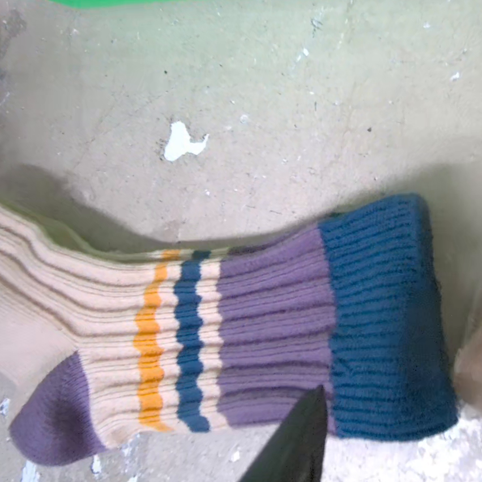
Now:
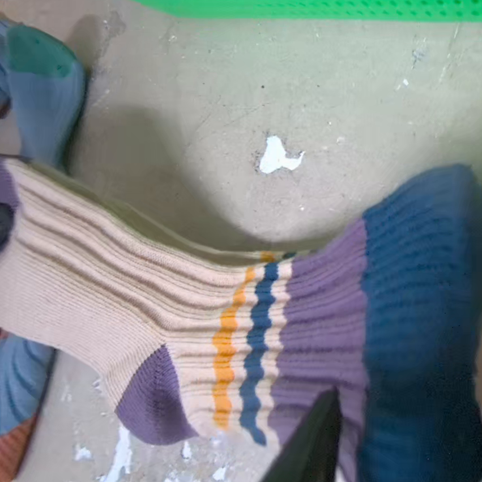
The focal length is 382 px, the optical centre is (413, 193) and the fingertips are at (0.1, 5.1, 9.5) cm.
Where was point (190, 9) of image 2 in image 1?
out of view
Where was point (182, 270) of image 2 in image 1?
[84, 274]
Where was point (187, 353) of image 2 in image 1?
[103, 358]
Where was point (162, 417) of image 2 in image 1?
[63, 430]
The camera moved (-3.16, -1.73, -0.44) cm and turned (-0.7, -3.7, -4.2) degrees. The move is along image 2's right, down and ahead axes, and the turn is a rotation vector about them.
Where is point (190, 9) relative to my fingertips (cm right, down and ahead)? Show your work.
Match in image 1: out of view, so can't triangulate
Depth by eye ≈ 23.9 cm
Right of the camera ≈ -14.0 cm
Down from the camera ≈ -10.8 cm
From the fingertips = (right, down, depth) - fingertips = (-14.0, -10.8, 23.9) - (0.1, 5.1, 9.5) = (-14.1, -15.9, 14.4) cm
Between the fingers? no
